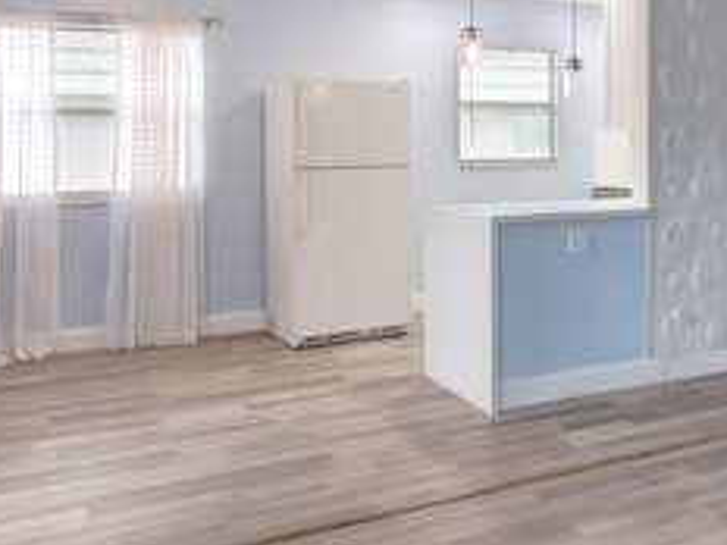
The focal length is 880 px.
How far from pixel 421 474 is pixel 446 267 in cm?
141

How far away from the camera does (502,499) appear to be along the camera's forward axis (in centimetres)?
335

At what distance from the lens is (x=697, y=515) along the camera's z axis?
3059mm

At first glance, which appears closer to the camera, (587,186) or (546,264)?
(546,264)

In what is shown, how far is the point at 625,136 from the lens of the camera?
4.97m

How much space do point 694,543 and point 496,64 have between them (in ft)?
15.5

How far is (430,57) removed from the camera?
21.9 feet

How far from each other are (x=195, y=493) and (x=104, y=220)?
2979mm

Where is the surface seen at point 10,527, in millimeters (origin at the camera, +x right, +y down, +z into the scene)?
(-1156, 851, 3532)

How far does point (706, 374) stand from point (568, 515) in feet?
6.58

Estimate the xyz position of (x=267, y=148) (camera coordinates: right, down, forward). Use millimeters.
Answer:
(-615, -891, 6399)

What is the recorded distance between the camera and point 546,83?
6996mm

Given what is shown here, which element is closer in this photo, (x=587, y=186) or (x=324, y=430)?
(x=324, y=430)

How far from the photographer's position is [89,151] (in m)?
6.17

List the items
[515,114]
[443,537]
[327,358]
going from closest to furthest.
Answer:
[443,537], [327,358], [515,114]

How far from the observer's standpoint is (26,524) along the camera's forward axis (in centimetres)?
355

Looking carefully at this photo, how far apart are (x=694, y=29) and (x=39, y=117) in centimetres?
406

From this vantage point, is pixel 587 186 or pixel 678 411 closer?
pixel 678 411

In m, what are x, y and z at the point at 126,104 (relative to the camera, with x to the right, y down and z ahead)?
(-1.45, -1.11, 6.05)

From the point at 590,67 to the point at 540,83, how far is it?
472 millimetres

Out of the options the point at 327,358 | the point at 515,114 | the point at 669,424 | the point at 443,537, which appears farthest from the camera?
the point at 515,114

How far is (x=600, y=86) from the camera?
7.08m

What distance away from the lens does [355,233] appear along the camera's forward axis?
596 cm
